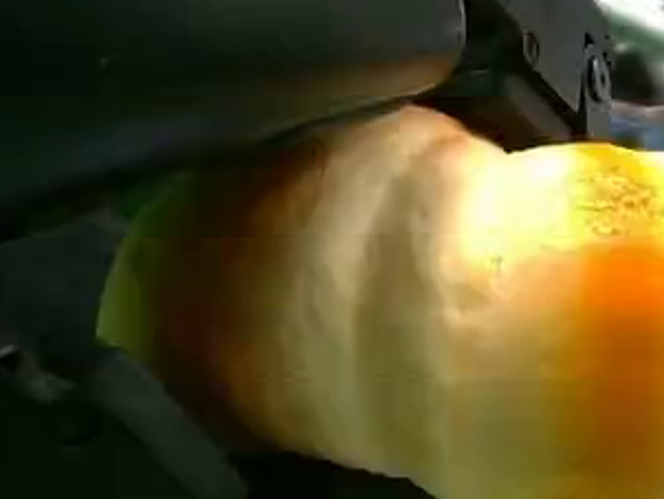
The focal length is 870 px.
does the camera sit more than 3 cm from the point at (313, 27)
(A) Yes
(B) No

(A) Yes

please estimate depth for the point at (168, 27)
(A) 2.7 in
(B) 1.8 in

(A) 2.7 in

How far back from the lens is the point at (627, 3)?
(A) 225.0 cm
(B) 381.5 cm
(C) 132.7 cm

(C) 132.7 cm

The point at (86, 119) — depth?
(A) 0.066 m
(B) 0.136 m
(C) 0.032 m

(A) 0.066 m

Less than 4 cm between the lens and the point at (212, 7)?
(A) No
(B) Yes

(A) No

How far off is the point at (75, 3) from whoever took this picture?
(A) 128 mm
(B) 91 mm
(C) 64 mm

(C) 64 mm

